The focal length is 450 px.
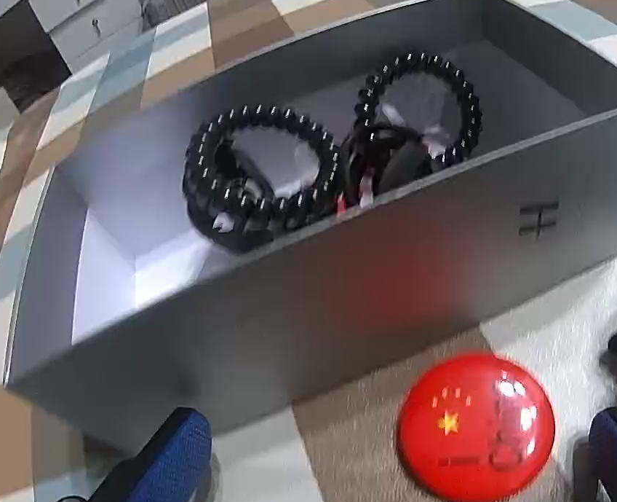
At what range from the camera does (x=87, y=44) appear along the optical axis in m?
1.355

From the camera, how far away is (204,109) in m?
0.159

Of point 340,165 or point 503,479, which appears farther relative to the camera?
point 340,165

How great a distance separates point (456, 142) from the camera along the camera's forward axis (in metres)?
0.165

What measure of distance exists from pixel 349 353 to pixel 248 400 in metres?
0.033

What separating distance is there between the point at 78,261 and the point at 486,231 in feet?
0.452

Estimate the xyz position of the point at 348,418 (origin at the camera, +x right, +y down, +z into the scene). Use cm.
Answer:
(1.1, 4.9, 12.6)

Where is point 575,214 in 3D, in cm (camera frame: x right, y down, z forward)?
(6.8, -1.1, 10.1)

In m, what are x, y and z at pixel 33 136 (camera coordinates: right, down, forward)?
(-0.292, -0.120, 0.392)

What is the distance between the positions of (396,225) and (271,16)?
33.8 cm

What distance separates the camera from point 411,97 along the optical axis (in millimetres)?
172

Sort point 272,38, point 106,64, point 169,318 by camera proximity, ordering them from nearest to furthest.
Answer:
point 169,318 < point 272,38 < point 106,64

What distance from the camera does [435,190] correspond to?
0.277ft

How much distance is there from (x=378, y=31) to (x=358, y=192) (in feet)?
0.228

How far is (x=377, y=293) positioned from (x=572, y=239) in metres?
0.059

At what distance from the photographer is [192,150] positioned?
0.133 metres

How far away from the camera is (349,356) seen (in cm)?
12.2

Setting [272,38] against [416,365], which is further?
[272,38]

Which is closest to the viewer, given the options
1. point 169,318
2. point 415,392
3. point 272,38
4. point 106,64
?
point 169,318

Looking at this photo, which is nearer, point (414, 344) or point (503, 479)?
point (503, 479)

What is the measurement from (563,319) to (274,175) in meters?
0.125

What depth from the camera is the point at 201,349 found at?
0.333 feet

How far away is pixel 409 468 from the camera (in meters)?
0.110
